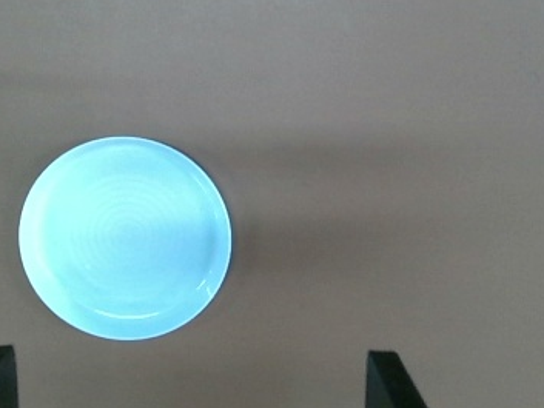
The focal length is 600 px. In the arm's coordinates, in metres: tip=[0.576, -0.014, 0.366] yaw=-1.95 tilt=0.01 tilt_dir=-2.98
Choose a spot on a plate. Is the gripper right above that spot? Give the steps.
Plate: at (125, 219)
Where the gripper would land: (217, 163)
Error right in the picture: about -0.084 m
Error up in the picture: about -0.049 m
Picture right, in the arm's axes = (cos(yaw), sin(yaw)) = (cos(-1.95), sin(-1.95)) = (-0.370, -0.929)
Picture up, in the arm's axes = (-sin(yaw), cos(yaw)) = (0.929, -0.370)
Move = error right * picture right + error up * picture up = -0.084 * (-0.370, -0.929) + (-0.049) * (0.929, -0.370) = (-0.014, 0.096) m
Goal = tip + move = (0.576, -0.014) + (-0.014, 0.096) = (0.562, 0.082) m
Length of the move = sqrt((-0.014)^2 + 0.096^2) = 0.097 m
Lined up (within 0.02 m)? 0.097 >= 0.02, so no
